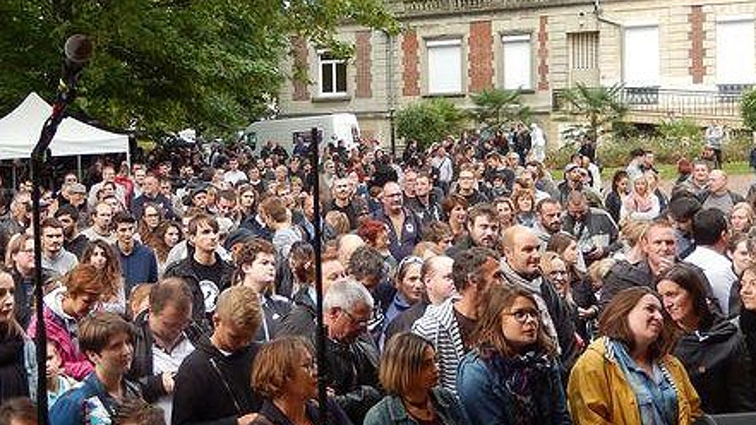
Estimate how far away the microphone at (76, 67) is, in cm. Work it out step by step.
Opposite edges: (84, 33), (57, 106)
Physical span across the line of sight ≈ 23.3 cm
Apparent span = √((84 - 57)² + (106 - 33)²) = 78 px
Focal length ≈ 1060 px
Depth = focal length × physical span / apparent span = 1060 × 23.3 / 78 = 316.6 cm
